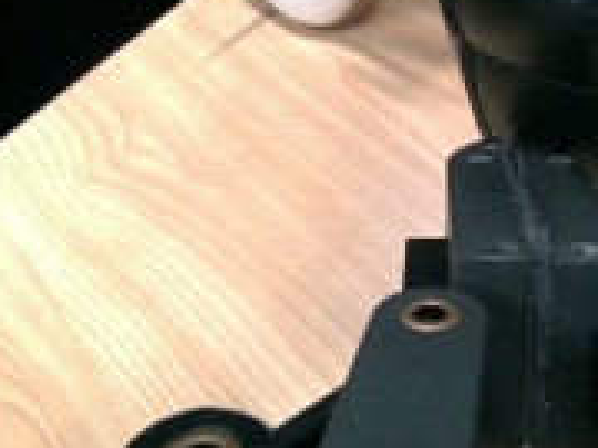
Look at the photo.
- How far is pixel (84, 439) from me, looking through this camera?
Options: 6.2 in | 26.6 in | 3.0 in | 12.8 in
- 12.8 in
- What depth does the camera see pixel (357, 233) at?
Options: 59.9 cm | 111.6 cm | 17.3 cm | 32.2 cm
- 32.2 cm
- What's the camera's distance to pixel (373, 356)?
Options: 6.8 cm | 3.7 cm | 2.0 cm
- 6.8 cm
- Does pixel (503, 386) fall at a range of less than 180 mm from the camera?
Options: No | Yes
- Yes
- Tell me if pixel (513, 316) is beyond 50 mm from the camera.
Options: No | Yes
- Yes
